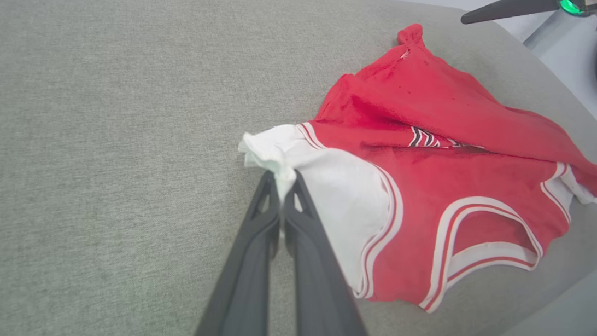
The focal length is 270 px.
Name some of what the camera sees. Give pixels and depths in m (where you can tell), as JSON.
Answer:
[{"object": "white sleeve", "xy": [326, 177], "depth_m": 0.131}, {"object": "grey cushion", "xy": [80, 133], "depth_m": 0.189}, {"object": "pale floor", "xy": [561, 320]}]

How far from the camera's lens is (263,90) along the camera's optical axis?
0.255 m

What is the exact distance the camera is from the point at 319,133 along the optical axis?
0.231 m

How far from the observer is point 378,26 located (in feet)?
1.259

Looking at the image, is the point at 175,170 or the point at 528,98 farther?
the point at 528,98

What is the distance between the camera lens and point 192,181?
19.6 cm

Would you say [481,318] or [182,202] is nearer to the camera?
[182,202]

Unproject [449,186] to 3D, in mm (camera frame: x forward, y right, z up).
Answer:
(262, 147, -18)

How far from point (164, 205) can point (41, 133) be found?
106mm

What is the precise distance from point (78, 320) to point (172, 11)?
0.301 meters

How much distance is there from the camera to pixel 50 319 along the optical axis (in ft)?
0.467

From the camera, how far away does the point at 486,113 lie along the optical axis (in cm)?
30.9

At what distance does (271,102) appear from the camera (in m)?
0.251

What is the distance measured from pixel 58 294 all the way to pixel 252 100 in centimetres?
19.3

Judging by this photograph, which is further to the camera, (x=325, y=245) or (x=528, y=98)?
(x=528, y=98)

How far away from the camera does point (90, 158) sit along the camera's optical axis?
184mm

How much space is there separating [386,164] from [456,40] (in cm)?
33.1

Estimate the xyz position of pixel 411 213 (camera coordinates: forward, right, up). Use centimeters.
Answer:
(22.9, 9.6, -3.9)
